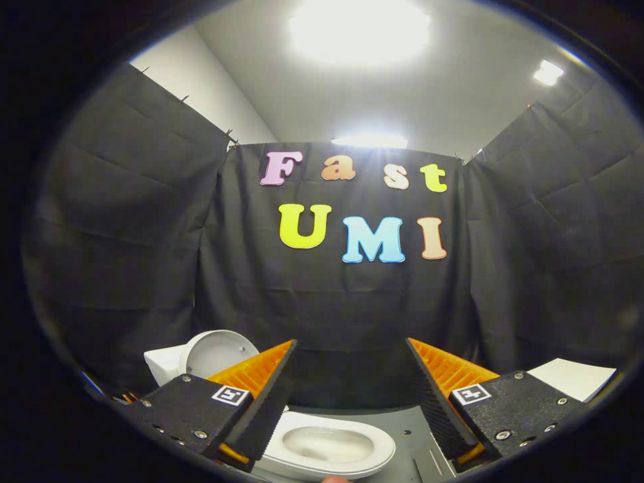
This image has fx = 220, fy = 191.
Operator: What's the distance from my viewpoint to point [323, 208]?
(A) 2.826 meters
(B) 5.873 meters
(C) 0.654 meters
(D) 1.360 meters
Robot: (D) 1.360 meters
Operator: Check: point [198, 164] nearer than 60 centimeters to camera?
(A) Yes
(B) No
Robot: (B) No
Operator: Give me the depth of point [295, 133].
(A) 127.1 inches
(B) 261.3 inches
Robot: (A) 127.1 inches
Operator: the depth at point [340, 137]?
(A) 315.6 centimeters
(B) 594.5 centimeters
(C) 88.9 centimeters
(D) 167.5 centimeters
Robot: (A) 315.6 centimeters
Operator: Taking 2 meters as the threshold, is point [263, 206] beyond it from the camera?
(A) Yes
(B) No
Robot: (B) No
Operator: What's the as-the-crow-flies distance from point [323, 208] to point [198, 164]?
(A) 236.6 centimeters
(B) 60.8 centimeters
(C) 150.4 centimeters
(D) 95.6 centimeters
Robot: (D) 95.6 centimeters
